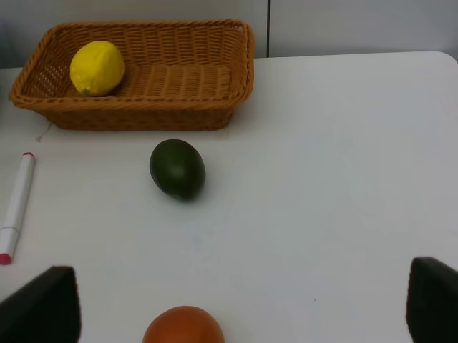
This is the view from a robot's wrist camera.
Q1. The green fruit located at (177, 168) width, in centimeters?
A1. Close to 7 cm.

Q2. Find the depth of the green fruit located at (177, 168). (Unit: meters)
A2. I'd say 0.46 m.

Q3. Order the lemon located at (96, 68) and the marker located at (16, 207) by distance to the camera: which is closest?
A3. The nearer one is the marker.

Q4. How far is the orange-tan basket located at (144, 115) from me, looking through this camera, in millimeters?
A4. It's about 549 mm away.

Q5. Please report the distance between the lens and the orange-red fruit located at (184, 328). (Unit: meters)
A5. About 0.33 m.

